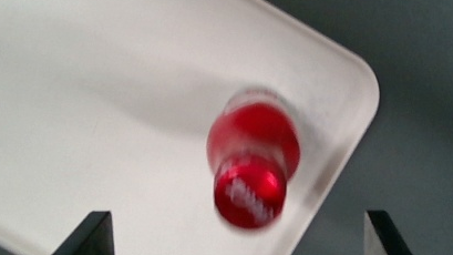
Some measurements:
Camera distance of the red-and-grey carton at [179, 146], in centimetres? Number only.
can't see any red-and-grey carton
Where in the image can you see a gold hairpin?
not in this picture
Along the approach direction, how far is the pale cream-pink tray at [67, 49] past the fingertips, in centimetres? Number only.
18.7
